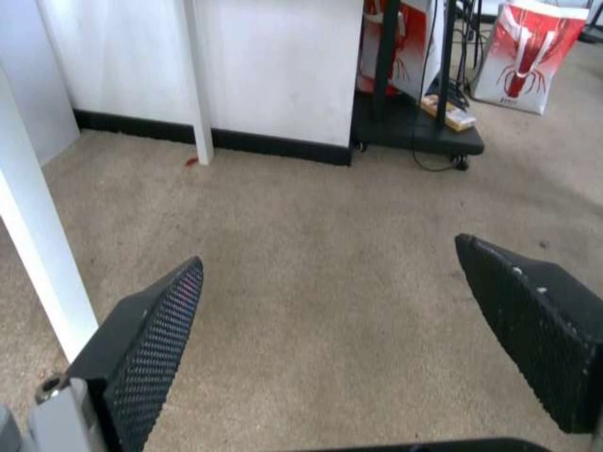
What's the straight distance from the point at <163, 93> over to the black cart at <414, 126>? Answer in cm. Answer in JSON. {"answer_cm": 77.3}
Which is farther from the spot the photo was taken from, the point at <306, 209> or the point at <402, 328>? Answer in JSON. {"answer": "point at <306, 209>"}
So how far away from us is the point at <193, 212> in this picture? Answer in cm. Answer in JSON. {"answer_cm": 75.3}
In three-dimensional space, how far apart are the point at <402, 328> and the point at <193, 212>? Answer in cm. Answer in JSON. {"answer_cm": 52.0}
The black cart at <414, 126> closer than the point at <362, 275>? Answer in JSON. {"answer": false}
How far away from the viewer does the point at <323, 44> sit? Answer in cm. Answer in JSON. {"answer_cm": 77.5}
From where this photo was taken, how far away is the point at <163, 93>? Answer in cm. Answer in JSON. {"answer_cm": 90.0}
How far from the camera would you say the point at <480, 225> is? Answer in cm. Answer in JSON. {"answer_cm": 79.0}
